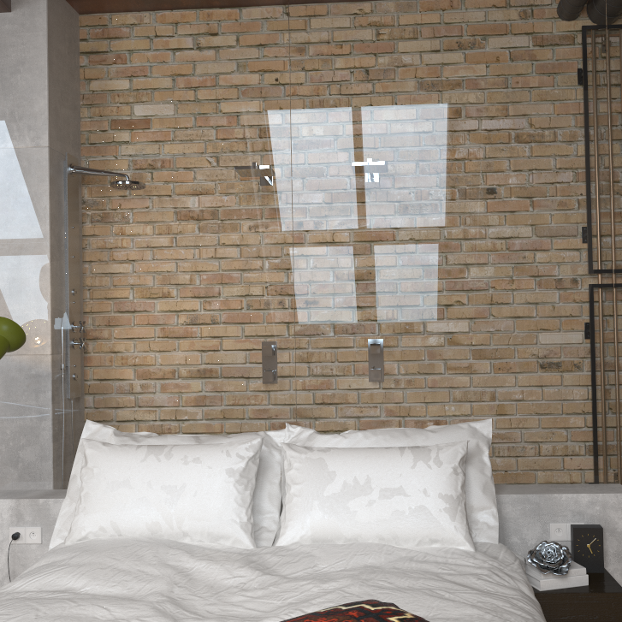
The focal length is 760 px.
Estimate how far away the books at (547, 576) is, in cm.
292.5
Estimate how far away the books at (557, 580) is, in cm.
292.4
